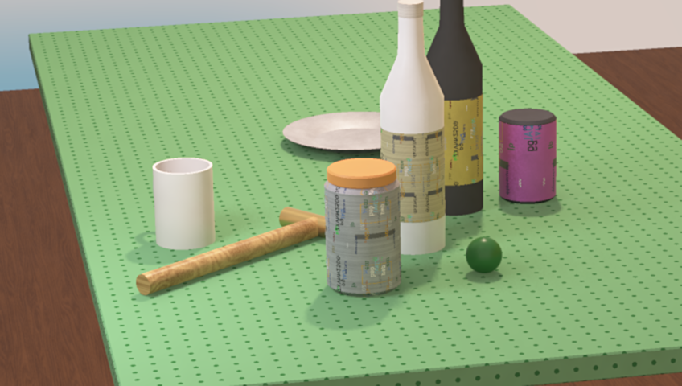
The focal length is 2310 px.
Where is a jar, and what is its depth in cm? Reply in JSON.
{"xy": [363, 227], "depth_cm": 259.6}
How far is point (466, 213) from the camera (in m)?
2.920
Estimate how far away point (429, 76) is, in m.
2.729
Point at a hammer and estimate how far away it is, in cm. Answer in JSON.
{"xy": [237, 252], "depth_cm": 273.2}
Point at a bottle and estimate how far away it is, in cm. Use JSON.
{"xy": [415, 136], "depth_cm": 272.7}
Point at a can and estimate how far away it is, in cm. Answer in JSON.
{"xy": [527, 156], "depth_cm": 293.6}
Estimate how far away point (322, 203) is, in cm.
298.4
